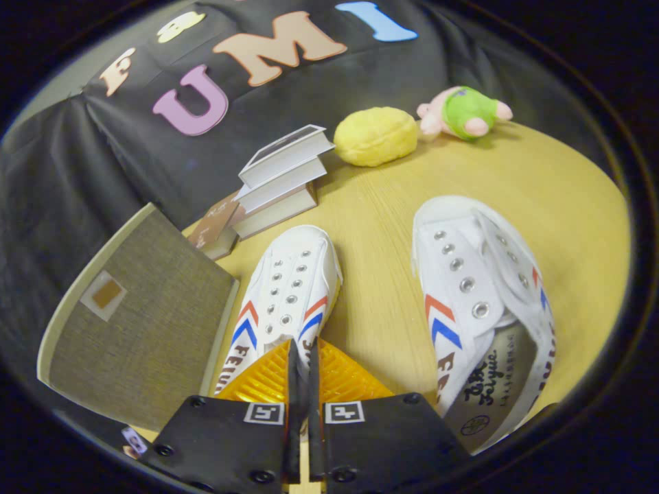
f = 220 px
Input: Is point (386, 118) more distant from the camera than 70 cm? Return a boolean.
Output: False
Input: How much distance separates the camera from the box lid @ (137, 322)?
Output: Approx. 14.1 cm.
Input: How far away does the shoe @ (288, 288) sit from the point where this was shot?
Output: Approx. 17.6 cm.
